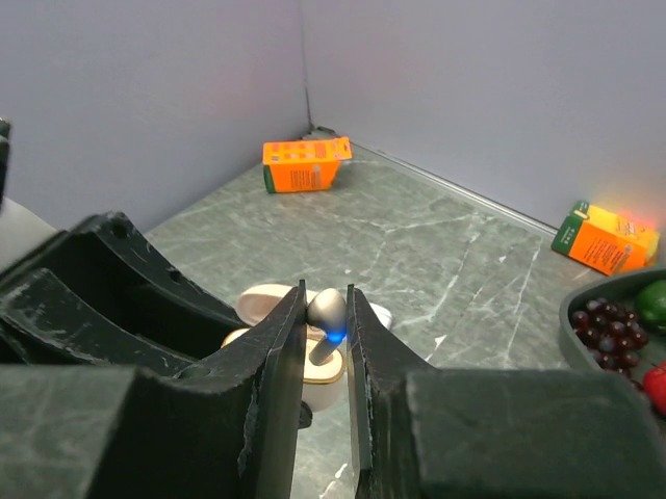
Is it the case that pixel (453,229) is closer to the camera than pixel (27,307)? Reply YES or NO.
NO.

Range to pixel (196,70) in centimetres?
68.4cm.

How far off is pixel (561,121) from pixel (199,134) in centimetres?
61.2cm.

